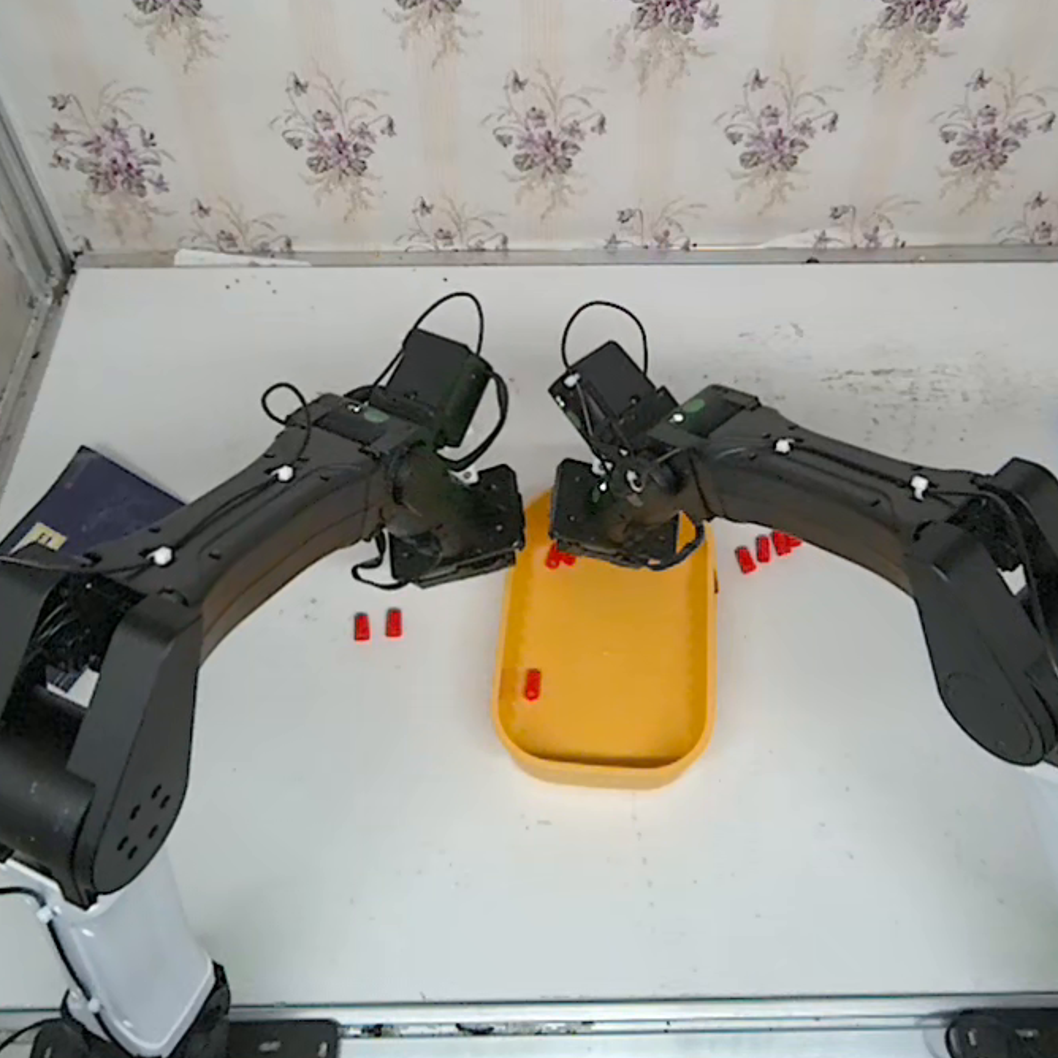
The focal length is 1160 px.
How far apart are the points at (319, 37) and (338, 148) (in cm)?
12.8
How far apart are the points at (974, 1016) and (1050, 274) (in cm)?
75.9
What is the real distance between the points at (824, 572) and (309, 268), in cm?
62.0
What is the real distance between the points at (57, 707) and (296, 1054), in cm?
39.1
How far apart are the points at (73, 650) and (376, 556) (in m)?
0.243
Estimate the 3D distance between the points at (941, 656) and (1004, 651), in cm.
3.9
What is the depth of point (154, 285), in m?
1.227
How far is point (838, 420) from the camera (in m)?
1.089
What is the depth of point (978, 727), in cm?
58.9
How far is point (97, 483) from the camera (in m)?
1.018
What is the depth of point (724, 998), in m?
0.779
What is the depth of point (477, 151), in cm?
117.2
